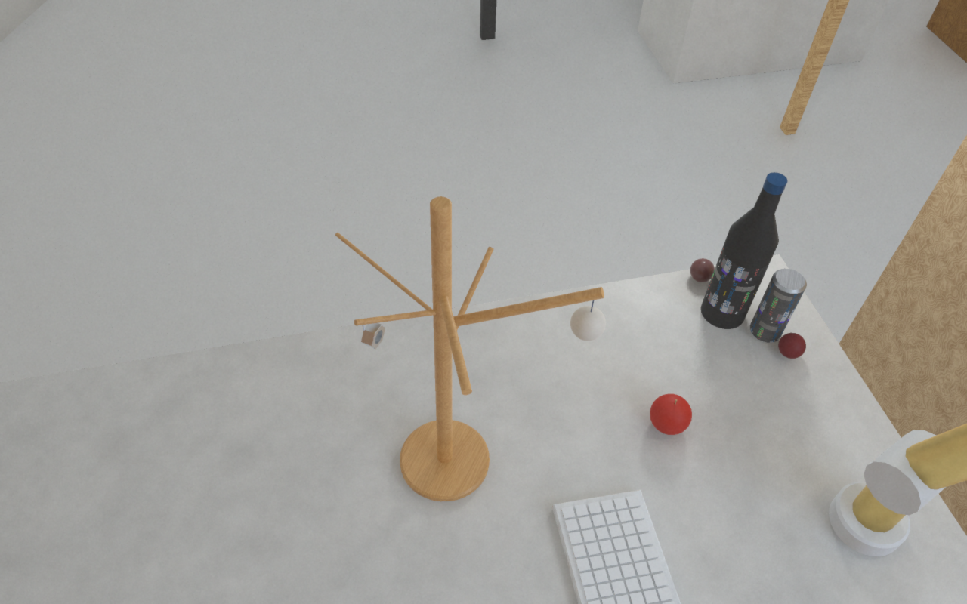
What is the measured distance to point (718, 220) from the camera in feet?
8.080

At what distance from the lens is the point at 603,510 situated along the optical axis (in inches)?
43.39

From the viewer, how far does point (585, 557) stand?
1.060m

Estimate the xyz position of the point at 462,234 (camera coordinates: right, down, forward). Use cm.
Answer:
(-6.3, -20.5, 239.0)

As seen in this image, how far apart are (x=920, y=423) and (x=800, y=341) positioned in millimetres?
503

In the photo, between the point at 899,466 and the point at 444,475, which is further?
the point at 444,475

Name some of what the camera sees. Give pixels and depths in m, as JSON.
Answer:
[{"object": "can", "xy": [777, 305], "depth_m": 1.253}, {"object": "ball", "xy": [702, 269], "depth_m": 1.381}]

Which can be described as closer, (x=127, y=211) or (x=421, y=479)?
(x=421, y=479)

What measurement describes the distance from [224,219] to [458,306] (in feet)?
2.599

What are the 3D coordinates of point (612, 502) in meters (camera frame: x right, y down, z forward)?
(0.181, 0.283, 1.110)

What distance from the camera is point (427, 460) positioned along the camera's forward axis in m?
1.147

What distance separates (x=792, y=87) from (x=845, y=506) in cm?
224.3

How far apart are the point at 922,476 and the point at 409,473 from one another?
66.3cm

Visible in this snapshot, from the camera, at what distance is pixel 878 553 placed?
107.6 cm

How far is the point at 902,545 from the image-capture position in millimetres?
1099

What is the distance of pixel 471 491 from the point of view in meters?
1.121

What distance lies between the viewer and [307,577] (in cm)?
104.5

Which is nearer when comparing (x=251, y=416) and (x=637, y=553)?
(x=637, y=553)
